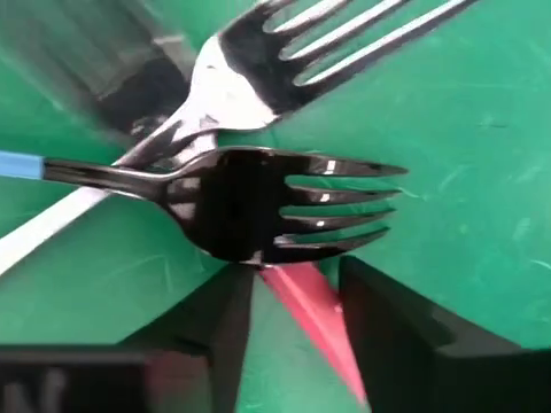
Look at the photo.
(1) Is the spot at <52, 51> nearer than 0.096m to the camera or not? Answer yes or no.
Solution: Yes
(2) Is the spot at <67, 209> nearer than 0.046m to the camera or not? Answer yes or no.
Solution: No
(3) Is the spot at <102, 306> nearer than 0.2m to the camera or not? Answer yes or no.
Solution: Yes
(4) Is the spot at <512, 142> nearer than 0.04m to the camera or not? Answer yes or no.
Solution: No
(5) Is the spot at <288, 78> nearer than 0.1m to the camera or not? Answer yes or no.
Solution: Yes
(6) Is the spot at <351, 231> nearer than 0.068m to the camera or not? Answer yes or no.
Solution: No
